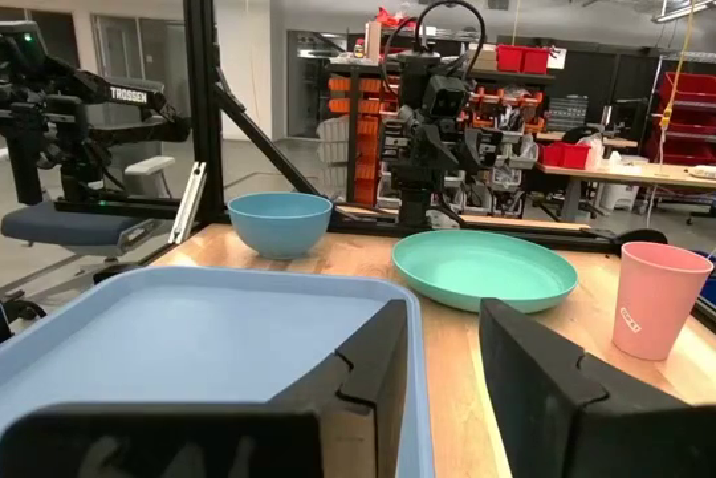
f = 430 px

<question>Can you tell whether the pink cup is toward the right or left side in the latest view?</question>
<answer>right</answer>
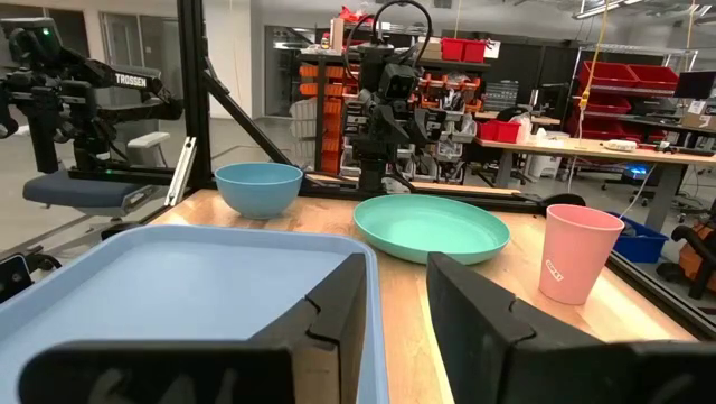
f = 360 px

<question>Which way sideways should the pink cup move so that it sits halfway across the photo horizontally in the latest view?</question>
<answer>left</answer>
